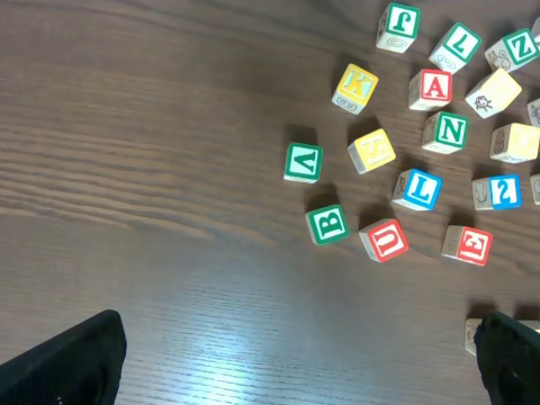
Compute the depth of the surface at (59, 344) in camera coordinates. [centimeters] about 7.7 cm
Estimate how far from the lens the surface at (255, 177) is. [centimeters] about 35.0 cm
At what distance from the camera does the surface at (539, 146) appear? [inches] about 13.9 in
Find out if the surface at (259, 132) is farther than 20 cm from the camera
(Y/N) Y
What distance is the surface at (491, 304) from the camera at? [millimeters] about 345 mm
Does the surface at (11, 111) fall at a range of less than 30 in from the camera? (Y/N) Y
